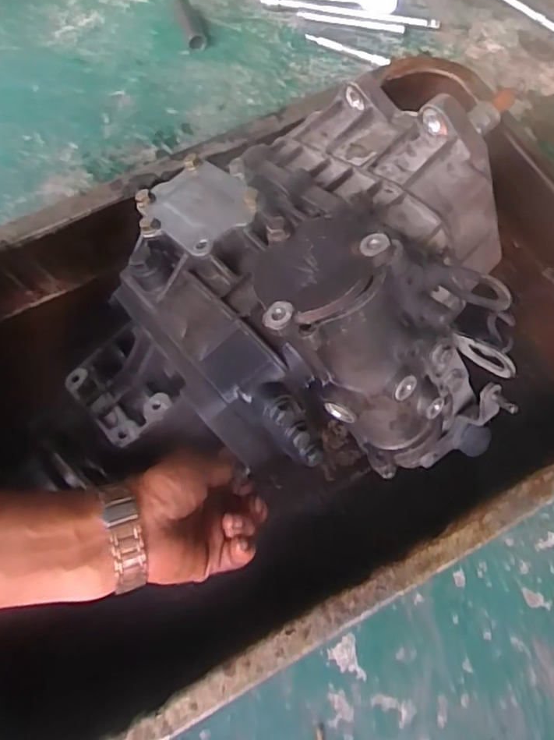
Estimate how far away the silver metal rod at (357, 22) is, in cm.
77.9
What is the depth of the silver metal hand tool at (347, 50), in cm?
76.2
